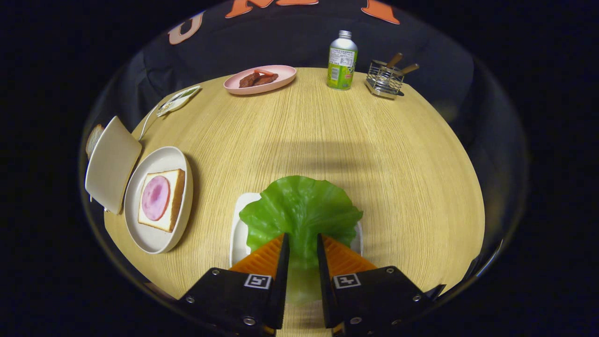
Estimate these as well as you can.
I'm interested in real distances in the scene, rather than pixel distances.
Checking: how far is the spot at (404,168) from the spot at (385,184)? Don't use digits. five centimetres
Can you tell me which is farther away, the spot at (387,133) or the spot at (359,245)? the spot at (387,133)
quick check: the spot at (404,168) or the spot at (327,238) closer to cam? the spot at (327,238)
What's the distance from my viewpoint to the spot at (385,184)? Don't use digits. eighteen centimetres
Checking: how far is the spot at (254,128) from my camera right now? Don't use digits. twenty-four centimetres
